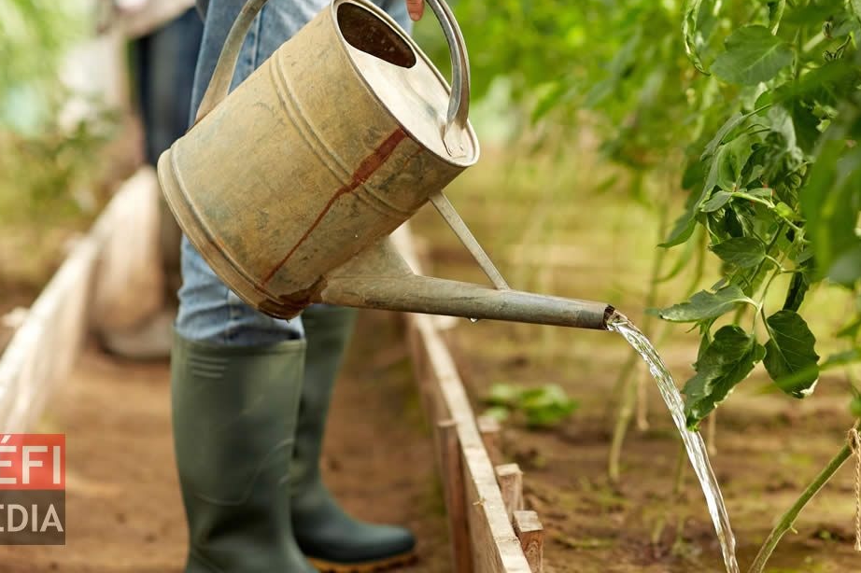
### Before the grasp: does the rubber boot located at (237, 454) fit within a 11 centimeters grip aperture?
No

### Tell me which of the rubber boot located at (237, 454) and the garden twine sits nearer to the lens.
Closer: the garden twine

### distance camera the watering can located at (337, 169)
Around 207 centimeters.

